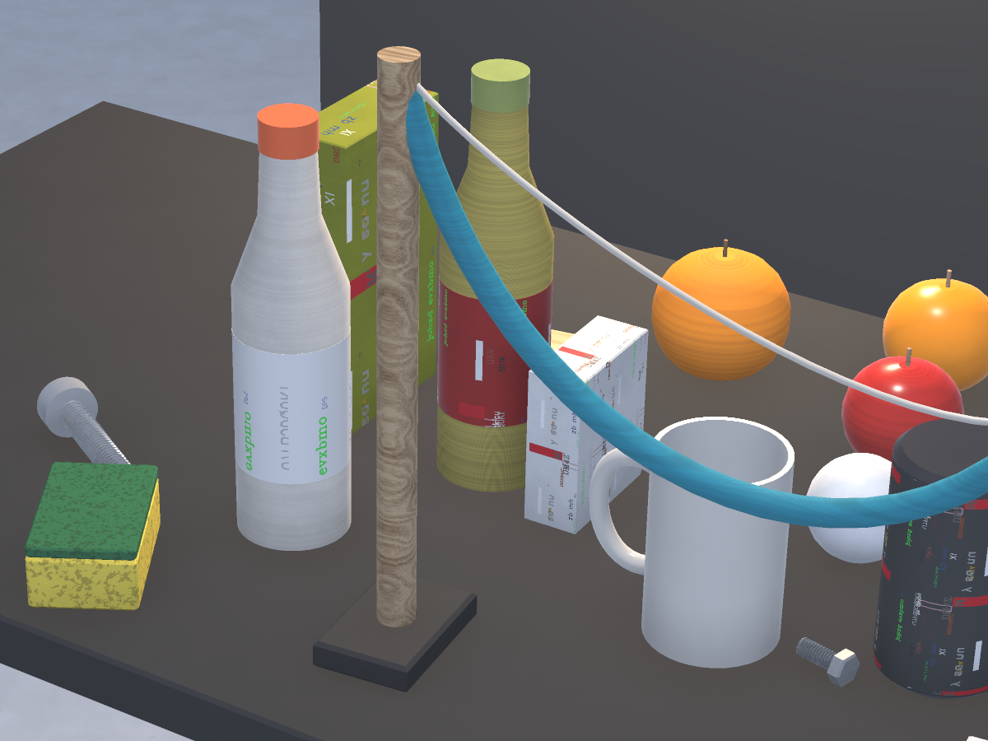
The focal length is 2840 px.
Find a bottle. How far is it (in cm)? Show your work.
Pixel: (291, 351)
Opposite edges: (290, 104), (291, 550)
Span in the image = √((291 - 290)² + (550 - 104)²) = 446 px
True span ≈ 23.6 cm
Distance = focal length · true span / span in the image = 2840 · 23.6 / 446 = 150.3 cm
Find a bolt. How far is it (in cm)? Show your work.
Pixel: (830, 660)
Opposite edges: (798, 645), (855, 673)
Span in the image = √((855 - 798)² + (673 - 645)²) = 64 px
True span ≈ 3.1 cm
Distance = focal length · true span / span in the image = 2840 · 3.1 / 64 = 137.6 cm
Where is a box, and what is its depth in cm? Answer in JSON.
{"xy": [567, 438], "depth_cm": 146.4}
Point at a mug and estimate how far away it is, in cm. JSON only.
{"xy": [706, 546], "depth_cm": 135.1}
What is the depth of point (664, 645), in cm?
138.9
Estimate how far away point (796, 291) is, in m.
2.084
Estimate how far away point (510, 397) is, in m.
1.500
